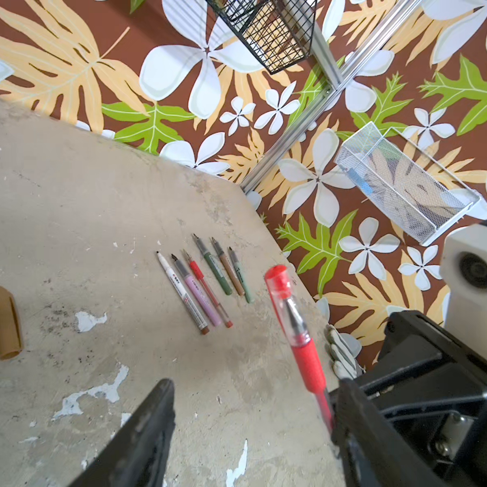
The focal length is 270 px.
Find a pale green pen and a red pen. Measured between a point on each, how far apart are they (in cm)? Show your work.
Pale green pen: pixel (237, 262), depth ≈ 53.4 cm
Red pen: pixel (191, 262), depth ≈ 43.4 cm
Offset in the image plane ≈ 6.7 cm
Depth offset = 53.4 − 43.4 = 10.0 cm
Total distance = √(offset in the image plane² + depth offset²) = √(6.7² + 10.0²) = 12.0 cm
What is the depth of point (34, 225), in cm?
29.4
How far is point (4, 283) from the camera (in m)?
0.242
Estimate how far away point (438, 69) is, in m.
0.644
